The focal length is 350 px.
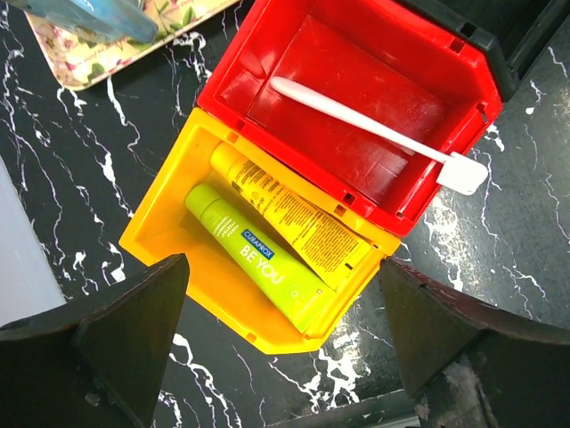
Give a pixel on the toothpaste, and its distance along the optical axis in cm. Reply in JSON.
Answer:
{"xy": [289, 223], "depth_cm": 27.3}

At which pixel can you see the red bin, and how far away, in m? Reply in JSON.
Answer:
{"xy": [233, 82], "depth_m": 0.247}

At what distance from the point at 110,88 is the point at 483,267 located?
14.84 inches

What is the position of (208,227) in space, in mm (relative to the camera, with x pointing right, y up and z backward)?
(-65, -9, -294)

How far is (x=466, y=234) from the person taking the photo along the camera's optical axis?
0.964 ft

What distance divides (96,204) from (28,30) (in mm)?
181

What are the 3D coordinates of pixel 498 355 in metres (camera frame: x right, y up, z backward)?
(0.041, -0.027, -0.066)

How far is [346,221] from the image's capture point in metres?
0.233

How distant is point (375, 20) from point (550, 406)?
23.5 cm

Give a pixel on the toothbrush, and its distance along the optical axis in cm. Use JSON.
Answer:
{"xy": [365, 125], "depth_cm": 26.2}

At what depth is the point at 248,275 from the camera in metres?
0.288

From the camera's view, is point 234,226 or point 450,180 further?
point 234,226

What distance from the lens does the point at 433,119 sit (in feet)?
0.929

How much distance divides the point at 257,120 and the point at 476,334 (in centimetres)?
26.7

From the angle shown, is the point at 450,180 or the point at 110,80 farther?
the point at 110,80

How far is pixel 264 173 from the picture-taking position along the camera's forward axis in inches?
11.08

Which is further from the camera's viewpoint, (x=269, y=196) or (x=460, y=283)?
(x=460, y=283)

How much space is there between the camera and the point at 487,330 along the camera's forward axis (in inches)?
2.79

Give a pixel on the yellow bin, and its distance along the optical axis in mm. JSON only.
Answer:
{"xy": [156, 241], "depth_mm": 273}

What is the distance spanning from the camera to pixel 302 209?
27.2cm

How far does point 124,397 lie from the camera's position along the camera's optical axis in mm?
91
